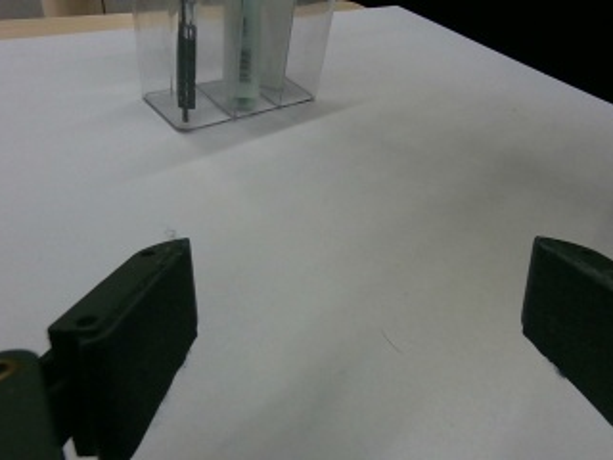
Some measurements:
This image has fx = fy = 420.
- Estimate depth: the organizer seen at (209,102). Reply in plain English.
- From the lens, the organizer seen at (209,102) is about 0.277 metres away.
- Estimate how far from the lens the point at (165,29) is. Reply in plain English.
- As far as I can tell, the point at (165,29) is 0.245 metres from the camera.
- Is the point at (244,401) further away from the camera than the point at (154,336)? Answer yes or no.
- yes
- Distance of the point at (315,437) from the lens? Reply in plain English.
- Measured from the camera, the point at (315,437) is 0.149 metres away.
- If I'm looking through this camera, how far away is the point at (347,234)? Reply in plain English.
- The range from the camera to the point at (347,234) is 0.233 metres.
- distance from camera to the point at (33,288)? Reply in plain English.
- The point at (33,288) sits 0.177 metres from the camera.
